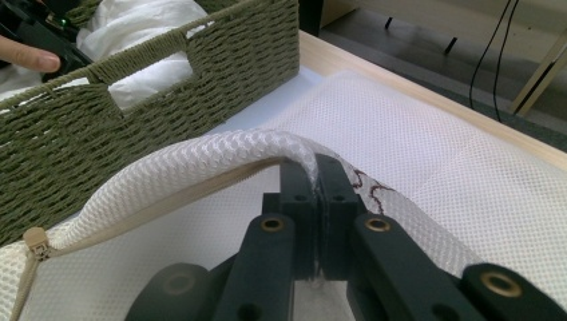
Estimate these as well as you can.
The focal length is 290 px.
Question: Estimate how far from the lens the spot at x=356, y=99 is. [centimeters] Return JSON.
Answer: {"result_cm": 35.3}

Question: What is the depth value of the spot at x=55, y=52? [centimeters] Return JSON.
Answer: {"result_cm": 29.5}

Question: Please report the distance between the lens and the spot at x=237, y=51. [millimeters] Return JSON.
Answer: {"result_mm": 315}

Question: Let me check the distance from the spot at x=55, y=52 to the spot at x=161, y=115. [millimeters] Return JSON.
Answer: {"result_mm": 128}

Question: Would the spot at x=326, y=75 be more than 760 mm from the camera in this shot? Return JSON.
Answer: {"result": false}

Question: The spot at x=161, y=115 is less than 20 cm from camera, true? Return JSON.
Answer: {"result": false}

